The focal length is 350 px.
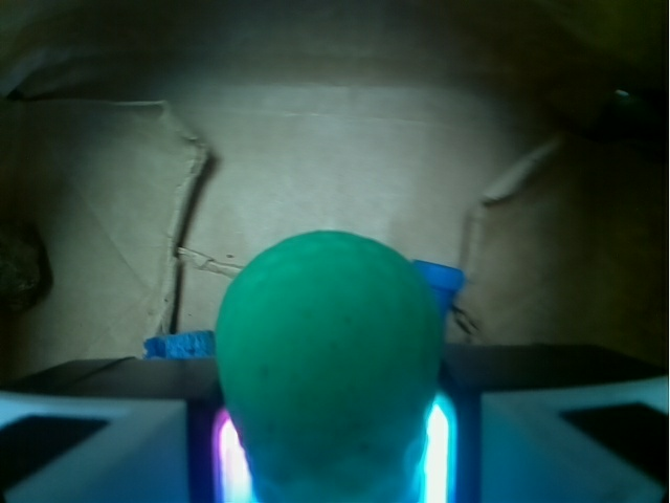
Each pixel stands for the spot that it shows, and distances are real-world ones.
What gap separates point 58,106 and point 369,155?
0.422ft

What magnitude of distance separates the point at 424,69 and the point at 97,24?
11.6 cm

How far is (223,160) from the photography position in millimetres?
129

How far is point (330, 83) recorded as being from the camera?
125 mm

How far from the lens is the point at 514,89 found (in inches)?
4.62

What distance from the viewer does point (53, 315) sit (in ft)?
0.442

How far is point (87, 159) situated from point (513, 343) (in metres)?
0.177

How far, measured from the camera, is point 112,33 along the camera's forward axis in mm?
115

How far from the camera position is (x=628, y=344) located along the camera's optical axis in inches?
4.57

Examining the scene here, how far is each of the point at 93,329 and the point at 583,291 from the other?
18.6 cm

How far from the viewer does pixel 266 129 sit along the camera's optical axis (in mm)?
128

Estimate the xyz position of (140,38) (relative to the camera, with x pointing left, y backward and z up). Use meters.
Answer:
(0.064, -0.118, 0.079)

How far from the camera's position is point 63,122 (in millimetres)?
133

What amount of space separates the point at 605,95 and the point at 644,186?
3.6 cm

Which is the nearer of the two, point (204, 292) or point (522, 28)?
point (522, 28)

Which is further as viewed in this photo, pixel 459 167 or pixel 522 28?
pixel 459 167

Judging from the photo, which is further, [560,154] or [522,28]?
[560,154]

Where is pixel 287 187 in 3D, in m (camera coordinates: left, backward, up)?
(0.011, -0.128, 0.026)

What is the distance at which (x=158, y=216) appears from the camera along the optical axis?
0.129 metres

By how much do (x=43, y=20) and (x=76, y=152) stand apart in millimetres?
49

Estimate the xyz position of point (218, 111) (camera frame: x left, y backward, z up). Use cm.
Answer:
(3.8, -12.8, 5.5)
